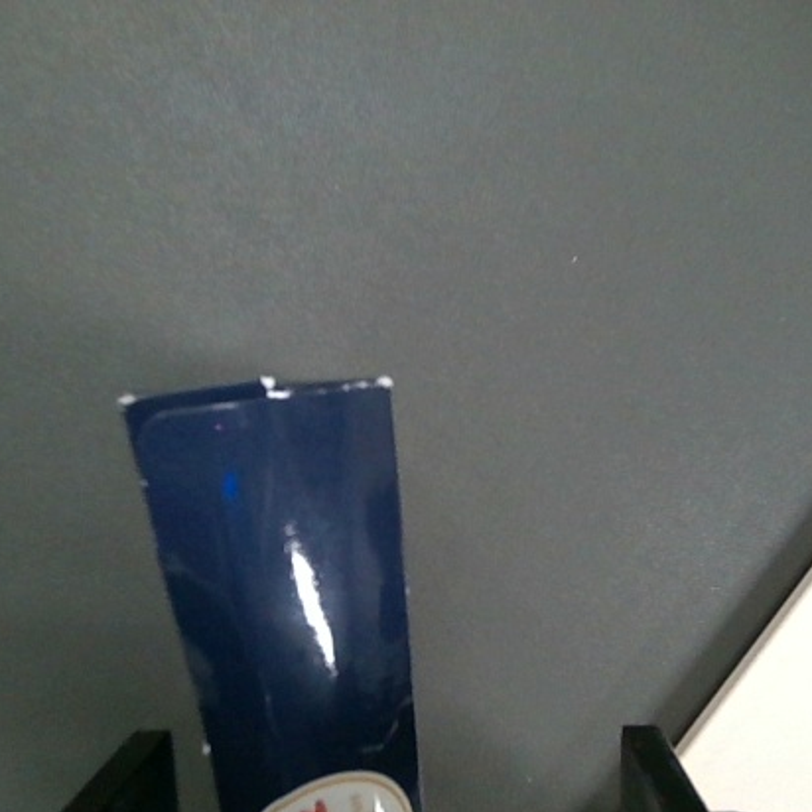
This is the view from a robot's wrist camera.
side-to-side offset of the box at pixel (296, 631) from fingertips Best guess: 1.3cm left.
